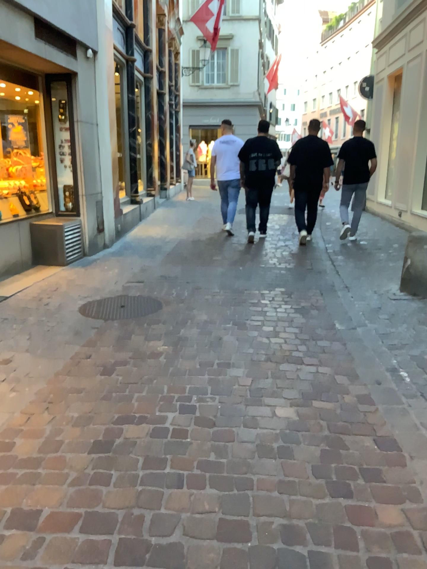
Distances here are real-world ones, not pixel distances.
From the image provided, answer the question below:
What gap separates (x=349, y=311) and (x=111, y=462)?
2.56 metres

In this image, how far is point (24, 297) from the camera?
432cm

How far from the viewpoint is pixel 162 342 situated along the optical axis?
3.24 metres

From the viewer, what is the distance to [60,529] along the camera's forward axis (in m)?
1.62

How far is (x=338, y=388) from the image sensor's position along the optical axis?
8.67 ft

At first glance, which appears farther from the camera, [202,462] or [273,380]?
[273,380]

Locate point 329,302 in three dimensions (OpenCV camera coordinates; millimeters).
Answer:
(1025, 212, 4195)

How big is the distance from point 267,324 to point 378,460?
1636 mm

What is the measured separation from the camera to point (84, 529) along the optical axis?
1.62 m

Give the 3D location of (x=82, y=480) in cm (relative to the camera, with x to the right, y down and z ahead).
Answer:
(-51, 79, 186)

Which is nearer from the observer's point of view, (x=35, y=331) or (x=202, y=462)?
(x=202, y=462)

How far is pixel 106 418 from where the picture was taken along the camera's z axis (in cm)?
232

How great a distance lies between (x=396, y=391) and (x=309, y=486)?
103cm

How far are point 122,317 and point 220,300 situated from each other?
92 centimetres

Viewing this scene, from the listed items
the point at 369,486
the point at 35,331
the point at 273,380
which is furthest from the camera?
the point at 35,331

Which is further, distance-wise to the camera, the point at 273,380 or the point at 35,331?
the point at 35,331

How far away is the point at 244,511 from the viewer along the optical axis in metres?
1.70

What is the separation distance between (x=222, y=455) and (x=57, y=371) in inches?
50.9

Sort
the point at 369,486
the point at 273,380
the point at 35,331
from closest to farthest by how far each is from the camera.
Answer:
the point at 369,486
the point at 273,380
the point at 35,331

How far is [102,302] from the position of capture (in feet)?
13.7

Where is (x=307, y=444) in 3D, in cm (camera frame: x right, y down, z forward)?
(42, 74, 212)

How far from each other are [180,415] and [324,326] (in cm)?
162

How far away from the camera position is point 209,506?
173cm
